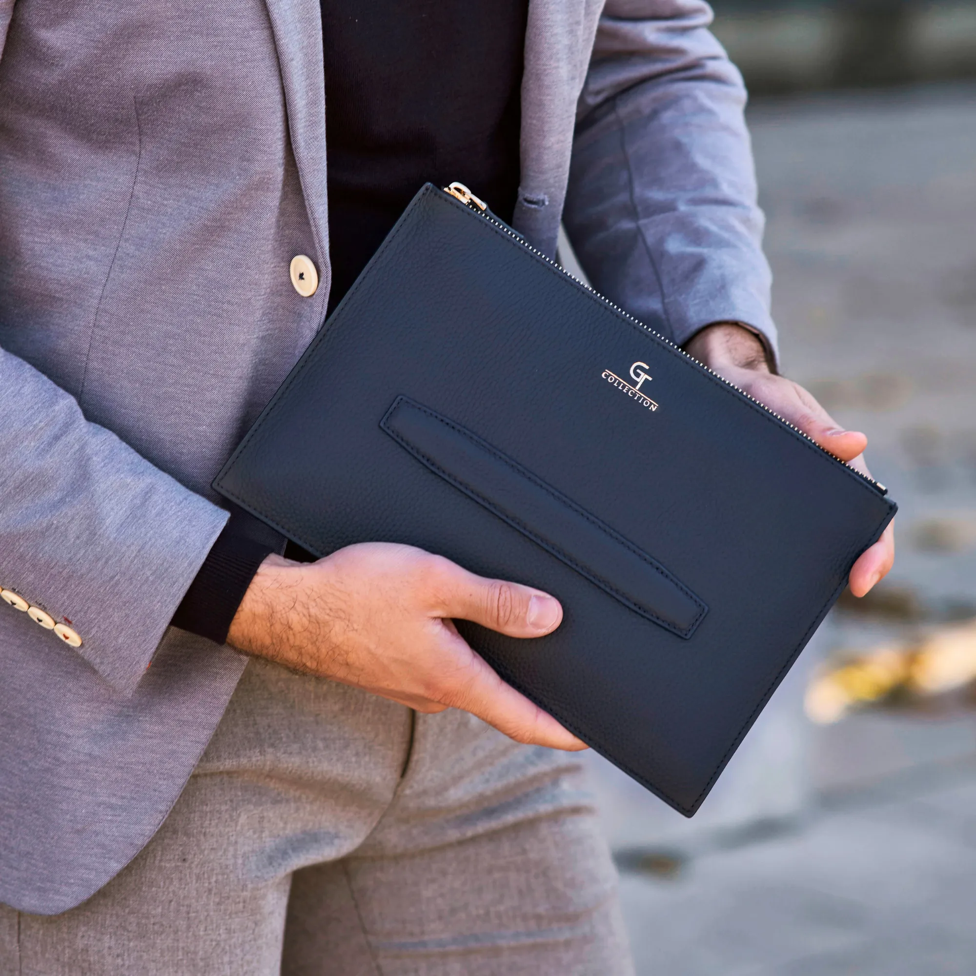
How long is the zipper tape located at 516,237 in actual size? It comes to about 26.2 centimeters.
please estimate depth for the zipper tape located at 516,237 Roughly 94.3 centimeters.
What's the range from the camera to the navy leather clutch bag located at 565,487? 93.1 centimeters.
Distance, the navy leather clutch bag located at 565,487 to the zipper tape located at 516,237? Close to 12.4 centimeters.
